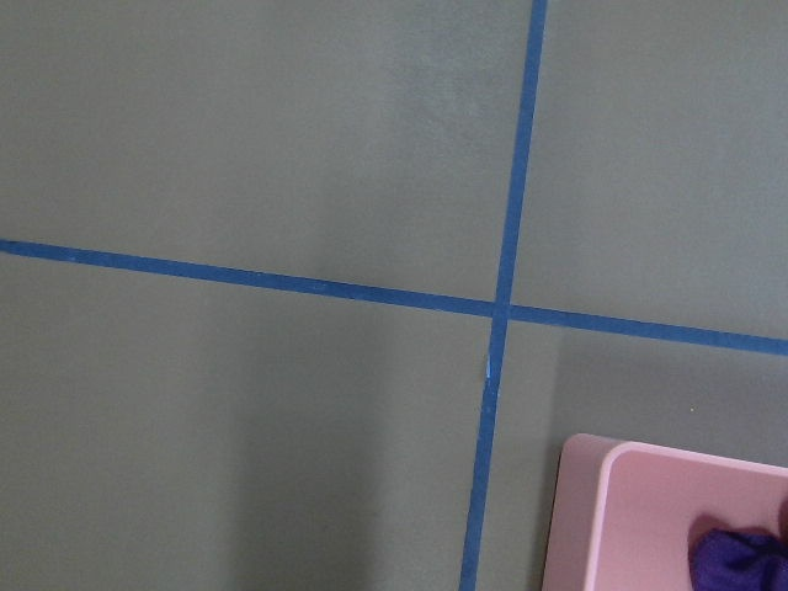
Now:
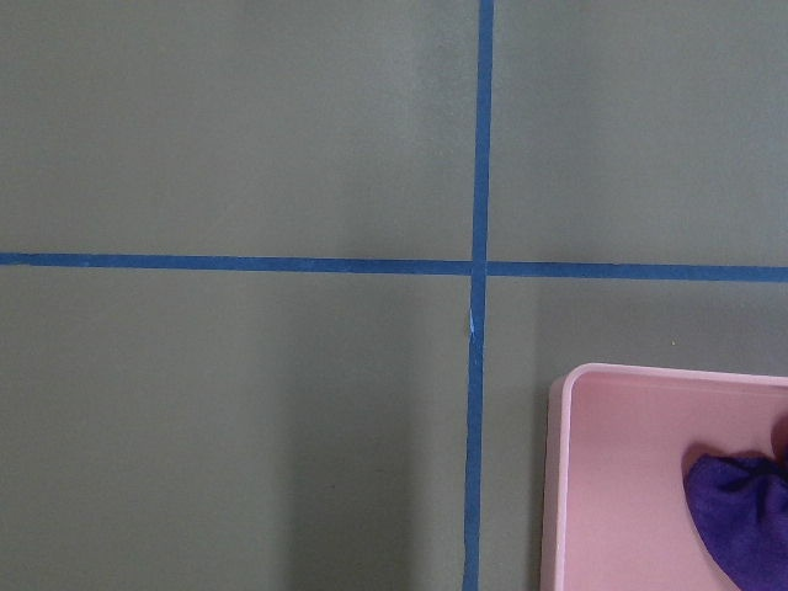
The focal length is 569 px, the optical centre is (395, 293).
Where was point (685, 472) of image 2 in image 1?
[692, 543]
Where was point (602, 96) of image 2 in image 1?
[645, 146]
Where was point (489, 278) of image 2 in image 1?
[511, 323]
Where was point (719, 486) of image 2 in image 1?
[727, 564]
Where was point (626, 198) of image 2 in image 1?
[659, 255]
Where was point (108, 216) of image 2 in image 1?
[101, 206]
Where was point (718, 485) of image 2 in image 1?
[726, 563]
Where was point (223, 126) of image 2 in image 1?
[240, 124]
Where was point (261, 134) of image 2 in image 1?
[282, 139]
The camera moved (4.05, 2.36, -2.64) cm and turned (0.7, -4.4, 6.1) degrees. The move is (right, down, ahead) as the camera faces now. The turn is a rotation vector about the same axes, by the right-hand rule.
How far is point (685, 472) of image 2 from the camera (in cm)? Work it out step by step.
Same point in image 1: (692, 543)
Lens distortion: small
With the camera's turn undone = (692, 543) rotated by (-0.7, 4.4, -6.1) degrees = (779, 526)
Shift in x = 779 - 685 = 94 px
Pixels from centre = 779 - 395 = 384 px
Depth = (focal length × move right - pixels from centre × move ahead) / shift = (569 × 4.05 - 384 × (-2.64)) / 94 = (2304.45 - (-1013.76)) / 94 = 3318.21 / 94 = 35.3 cm
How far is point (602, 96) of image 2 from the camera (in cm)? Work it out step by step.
Same point in image 1: (645, 146)
Lens distortion: small
With the camera's turn undone = (645, 146) rotated by (-0.7, 4.4, -6.1) degrees = (680, 119)
Shift in x = 680 - 602 = 78 px
Pixels from centre = 680 - 395 = 285 px
Depth = (focal length × move right - pixels from centre × move ahead) / shift = (569 × 4.05 - 285 × (-2.64)) / 78 = (2304.45 - (-752.4)) / 78 = 3056.85 / 78 = 39.2 cm
